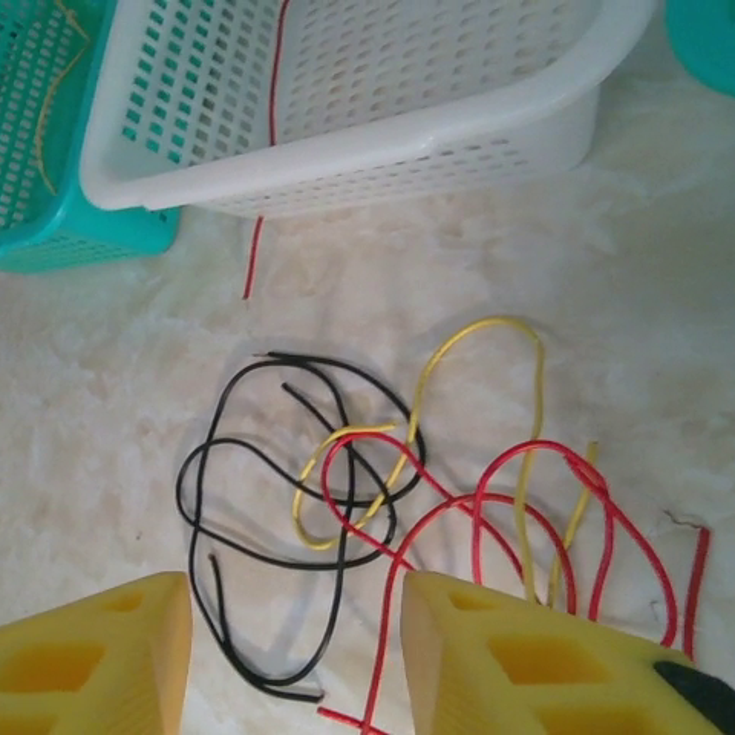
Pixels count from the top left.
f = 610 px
what depth is the white basket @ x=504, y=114 at
18 cm
To aim at the white basket, where should the TCP go, across and up or down?
6 cm to the right / 6 cm up
